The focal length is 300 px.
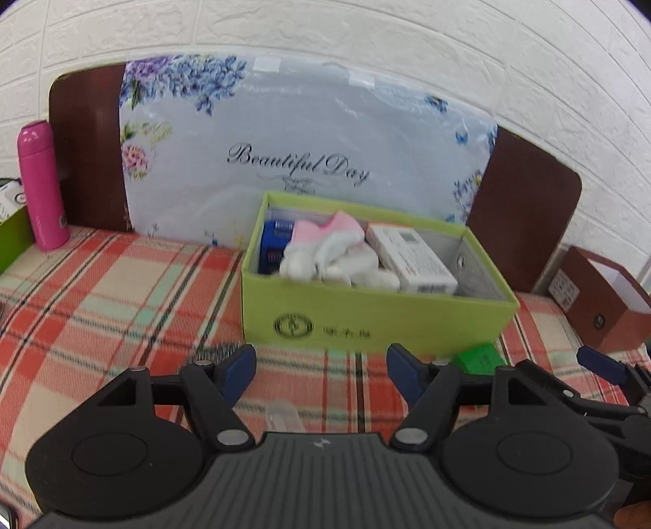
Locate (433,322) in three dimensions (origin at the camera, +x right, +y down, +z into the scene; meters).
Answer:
(0.107, 0.045, 0.273)

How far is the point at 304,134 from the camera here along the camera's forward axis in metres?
0.33

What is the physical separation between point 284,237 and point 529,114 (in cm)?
39.0

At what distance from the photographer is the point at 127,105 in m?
0.28

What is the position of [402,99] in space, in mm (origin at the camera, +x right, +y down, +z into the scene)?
(94, -203, 298)

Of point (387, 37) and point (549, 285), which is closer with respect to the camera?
point (387, 37)

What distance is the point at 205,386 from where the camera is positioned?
0.08 m

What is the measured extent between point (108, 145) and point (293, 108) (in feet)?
0.86

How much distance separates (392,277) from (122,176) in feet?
1.24

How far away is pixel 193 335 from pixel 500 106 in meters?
0.47

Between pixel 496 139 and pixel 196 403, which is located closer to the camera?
pixel 196 403

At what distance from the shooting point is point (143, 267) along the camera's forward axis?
0.34m

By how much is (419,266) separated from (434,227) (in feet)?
0.36

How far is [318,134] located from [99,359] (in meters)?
0.34

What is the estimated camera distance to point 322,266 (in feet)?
0.83

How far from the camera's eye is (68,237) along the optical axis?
35.9cm

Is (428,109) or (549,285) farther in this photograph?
(549,285)

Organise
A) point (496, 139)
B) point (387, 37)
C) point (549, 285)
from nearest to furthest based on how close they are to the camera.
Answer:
point (387, 37)
point (496, 139)
point (549, 285)

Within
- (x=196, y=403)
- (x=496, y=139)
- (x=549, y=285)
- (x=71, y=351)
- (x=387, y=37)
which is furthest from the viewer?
(x=549, y=285)

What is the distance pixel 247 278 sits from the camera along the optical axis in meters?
0.23

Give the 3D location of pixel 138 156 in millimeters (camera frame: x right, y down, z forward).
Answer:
(-241, -158, 324)

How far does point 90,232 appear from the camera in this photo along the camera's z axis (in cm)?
38.0

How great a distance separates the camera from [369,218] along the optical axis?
378 millimetres
